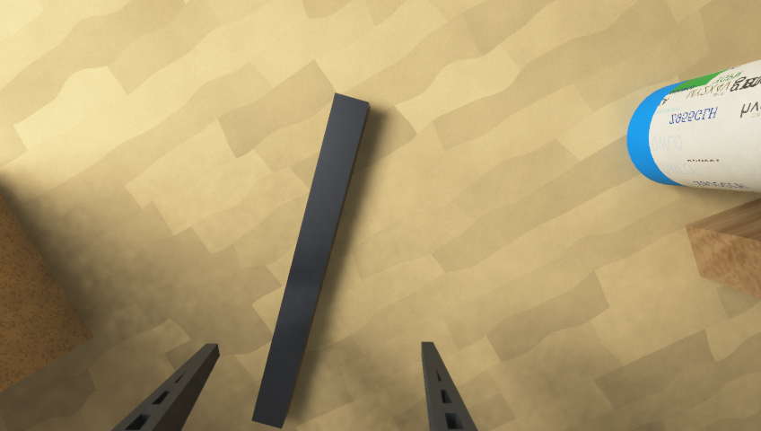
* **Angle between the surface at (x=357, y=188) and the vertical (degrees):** 90 degrees
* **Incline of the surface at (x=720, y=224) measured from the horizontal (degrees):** 90 degrees
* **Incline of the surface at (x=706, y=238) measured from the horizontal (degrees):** 90 degrees
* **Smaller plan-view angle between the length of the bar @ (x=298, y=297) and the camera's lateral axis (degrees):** 74 degrees
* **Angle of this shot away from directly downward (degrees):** 8 degrees
